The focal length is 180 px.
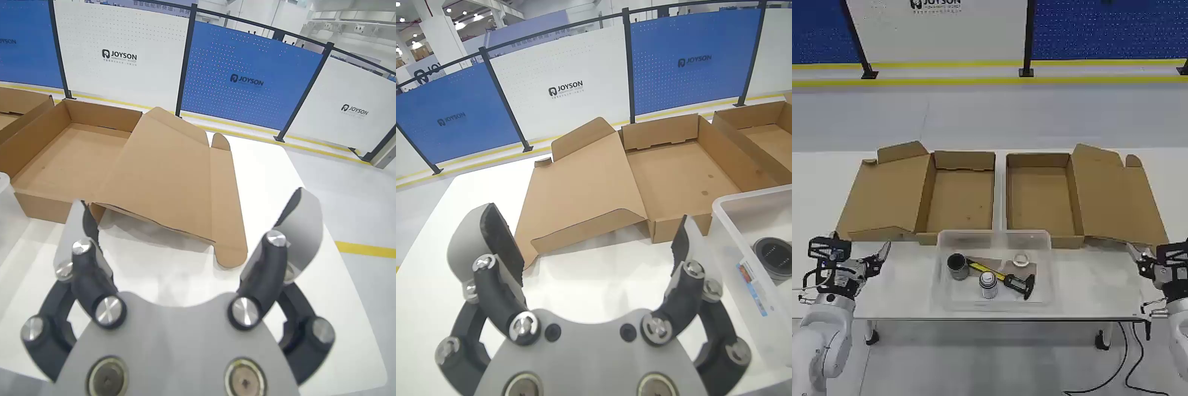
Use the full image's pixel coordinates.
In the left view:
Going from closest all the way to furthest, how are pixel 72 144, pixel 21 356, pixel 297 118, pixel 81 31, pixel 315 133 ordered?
pixel 21 356 → pixel 72 144 → pixel 81 31 → pixel 297 118 → pixel 315 133

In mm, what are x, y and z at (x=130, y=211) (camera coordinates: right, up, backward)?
(-95, -19, -248)

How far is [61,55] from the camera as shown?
1.793m

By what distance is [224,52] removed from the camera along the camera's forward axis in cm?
185.7

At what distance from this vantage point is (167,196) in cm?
31.3

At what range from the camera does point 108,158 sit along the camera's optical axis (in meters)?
0.401

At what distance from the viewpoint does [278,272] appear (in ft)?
0.239

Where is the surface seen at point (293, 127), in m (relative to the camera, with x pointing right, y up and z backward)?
(1.277, 0.929, -2.436)

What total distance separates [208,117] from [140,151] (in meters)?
2.295

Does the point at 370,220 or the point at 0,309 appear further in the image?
the point at 370,220

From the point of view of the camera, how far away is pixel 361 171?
236.3 centimetres

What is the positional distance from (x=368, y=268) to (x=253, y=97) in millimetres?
2032

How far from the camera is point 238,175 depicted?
47.1 centimetres

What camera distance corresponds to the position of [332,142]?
2561 millimetres

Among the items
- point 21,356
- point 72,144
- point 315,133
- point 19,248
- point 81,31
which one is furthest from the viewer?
point 315,133

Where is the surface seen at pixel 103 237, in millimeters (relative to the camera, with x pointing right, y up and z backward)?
(-154, -66, -282)

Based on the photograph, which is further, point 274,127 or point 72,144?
point 274,127

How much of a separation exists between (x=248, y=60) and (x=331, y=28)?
70.82 inches

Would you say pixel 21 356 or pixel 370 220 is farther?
pixel 370 220

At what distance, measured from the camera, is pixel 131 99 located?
2.219m

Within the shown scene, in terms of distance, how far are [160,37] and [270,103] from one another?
1.487m

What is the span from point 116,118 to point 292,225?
20.30 inches

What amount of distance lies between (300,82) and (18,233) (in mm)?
2699
